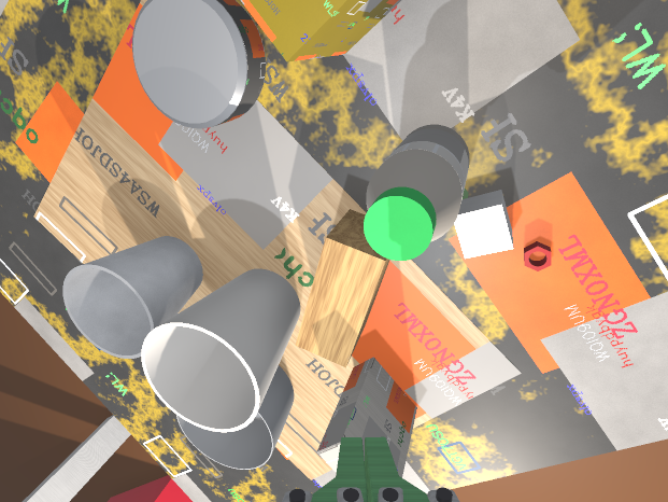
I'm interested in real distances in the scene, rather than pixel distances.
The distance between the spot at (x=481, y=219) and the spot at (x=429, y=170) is 8.2 centimeters.
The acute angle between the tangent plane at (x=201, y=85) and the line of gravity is 90°.
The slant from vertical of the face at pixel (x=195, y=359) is 8°.
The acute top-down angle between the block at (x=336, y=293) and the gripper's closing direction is 74°.
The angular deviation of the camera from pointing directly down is 31°.
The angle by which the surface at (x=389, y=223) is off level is 0°.
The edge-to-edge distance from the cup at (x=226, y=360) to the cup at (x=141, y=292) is 0.8 centimeters.
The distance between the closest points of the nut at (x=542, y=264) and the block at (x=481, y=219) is 1.4 centimeters.
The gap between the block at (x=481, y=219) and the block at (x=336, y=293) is 4.2 centimeters.
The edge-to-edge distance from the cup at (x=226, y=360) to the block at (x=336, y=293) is 1.1 centimeters.
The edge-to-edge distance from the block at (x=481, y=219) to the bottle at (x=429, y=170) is 0.8 centimeters.
